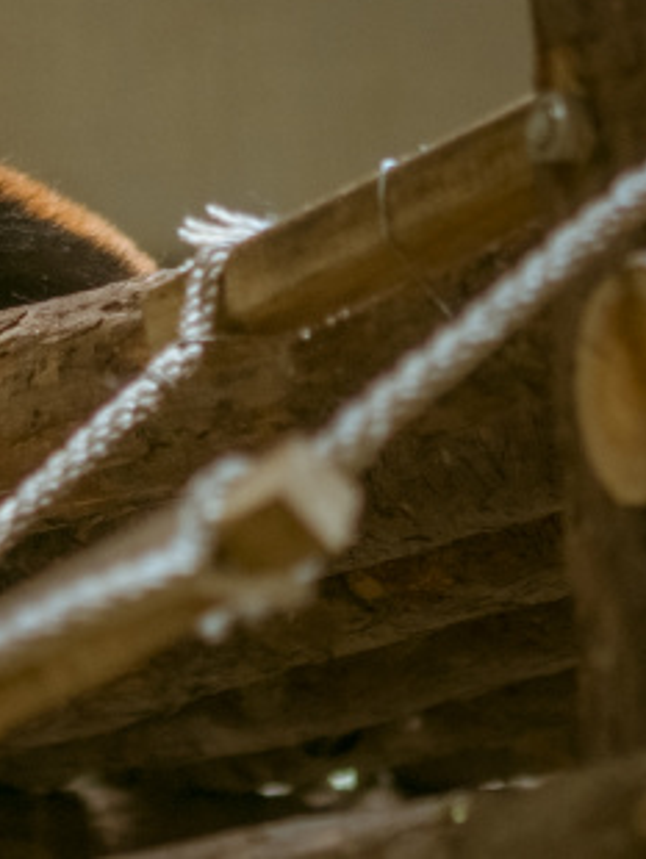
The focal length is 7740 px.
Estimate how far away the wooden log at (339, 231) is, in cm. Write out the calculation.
Edge pixels: (146, 336), (573, 135)
Real size ≈ 17.5 cm
Size in the image = √((573 - 146)² + (336 - 135)²) = 472 px
Depth = focal length · real size / size in the image = 7740 · 17.5 / 472 = 287.0 cm
